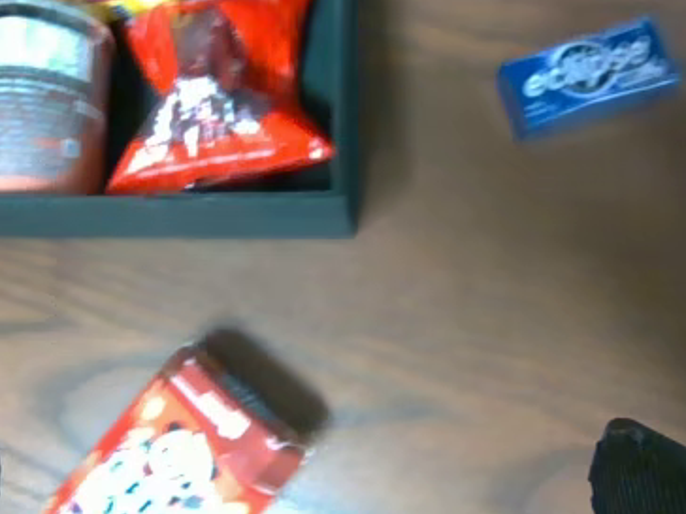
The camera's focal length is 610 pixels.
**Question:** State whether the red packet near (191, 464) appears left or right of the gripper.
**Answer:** Left.

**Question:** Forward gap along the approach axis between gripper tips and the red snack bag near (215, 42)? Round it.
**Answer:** Roughly 0.24 metres.

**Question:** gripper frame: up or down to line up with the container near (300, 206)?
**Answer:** Down.

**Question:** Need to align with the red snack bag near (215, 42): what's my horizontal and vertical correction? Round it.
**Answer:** Left 0.04 metres, up 0.04 metres.

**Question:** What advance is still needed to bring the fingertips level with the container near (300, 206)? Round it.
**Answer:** Roughly 0.17 metres.

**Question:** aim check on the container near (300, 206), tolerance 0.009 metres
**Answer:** No.

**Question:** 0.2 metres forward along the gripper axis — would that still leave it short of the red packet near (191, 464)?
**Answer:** No.

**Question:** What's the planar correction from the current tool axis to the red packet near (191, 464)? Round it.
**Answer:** Left 0.04 metres, down 0.13 metres.

